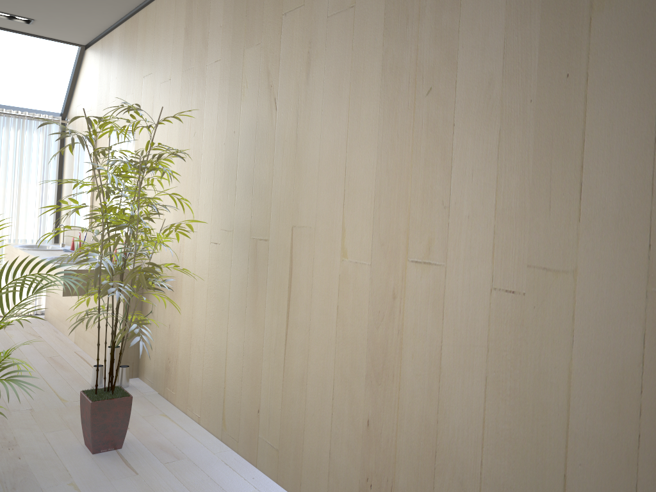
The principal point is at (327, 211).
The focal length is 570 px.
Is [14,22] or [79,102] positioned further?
[79,102]

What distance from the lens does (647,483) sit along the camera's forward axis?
1.35 metres

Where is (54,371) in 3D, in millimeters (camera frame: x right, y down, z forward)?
(-1963, 1142, 4065)

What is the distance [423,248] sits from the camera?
1.94m

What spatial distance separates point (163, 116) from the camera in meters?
3.88

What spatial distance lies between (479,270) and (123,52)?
3.90 m

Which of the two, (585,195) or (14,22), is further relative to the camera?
(14,22)

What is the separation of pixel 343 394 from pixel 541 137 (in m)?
1.25

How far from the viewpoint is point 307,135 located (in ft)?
8.27

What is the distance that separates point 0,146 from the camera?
5.62 meters

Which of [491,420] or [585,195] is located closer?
[585,195]

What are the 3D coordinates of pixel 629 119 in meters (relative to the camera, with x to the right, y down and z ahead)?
(0.75, -0.23, 1.42)

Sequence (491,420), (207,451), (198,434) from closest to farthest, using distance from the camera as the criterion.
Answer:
(491,420) < (207,451) < (198,434)

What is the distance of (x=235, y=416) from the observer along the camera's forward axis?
2.91 m

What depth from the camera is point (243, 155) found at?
9.75 ft

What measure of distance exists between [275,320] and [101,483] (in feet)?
3.35

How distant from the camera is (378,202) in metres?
2.13

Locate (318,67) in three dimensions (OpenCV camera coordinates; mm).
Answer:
(-43, -632, 2482)

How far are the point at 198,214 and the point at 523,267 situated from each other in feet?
7.21

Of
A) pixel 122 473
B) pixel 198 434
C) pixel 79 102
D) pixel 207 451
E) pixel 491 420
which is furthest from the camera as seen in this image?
pixel 79 102

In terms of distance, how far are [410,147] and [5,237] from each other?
5.16m

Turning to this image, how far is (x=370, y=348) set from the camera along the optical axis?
2.13m

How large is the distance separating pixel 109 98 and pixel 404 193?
371 centimetres
